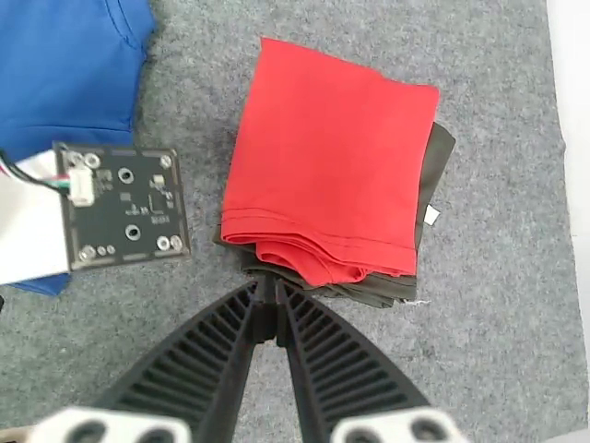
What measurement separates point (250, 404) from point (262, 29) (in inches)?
11.38

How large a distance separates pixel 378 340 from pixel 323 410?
282mm

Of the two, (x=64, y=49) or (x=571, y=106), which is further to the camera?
(x=571, y=106)

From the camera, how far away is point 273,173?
0.287 m

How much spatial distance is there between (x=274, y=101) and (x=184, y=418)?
25.8 centimetres

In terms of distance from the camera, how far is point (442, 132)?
346 millimetres

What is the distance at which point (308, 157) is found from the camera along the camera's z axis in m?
0.297

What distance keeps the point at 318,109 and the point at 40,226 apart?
22.5 centimetres

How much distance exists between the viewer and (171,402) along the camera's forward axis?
8.1cm

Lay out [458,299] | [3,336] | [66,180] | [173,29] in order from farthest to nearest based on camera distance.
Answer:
[458,299], [173,29], [3,336], [66,180]

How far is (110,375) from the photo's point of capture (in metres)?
0.270

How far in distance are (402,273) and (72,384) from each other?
0.228 metres

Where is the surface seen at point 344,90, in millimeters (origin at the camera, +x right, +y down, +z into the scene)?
(31, -100, 319)

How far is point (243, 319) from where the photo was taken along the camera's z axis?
0.377 ft

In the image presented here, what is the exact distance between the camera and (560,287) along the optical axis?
17.16 inches

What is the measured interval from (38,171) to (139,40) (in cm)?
20.4

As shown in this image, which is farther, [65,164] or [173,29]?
[173,29]

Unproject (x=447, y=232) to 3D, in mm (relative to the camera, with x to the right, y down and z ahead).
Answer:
(134, 9, 388)

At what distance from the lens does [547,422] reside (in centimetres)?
41.0

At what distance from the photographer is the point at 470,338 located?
386 mm

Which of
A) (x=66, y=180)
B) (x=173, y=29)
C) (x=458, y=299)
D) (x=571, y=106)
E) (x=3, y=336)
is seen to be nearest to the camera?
(x=66, y=180)

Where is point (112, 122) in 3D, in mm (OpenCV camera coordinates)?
(-127, -66, 276)
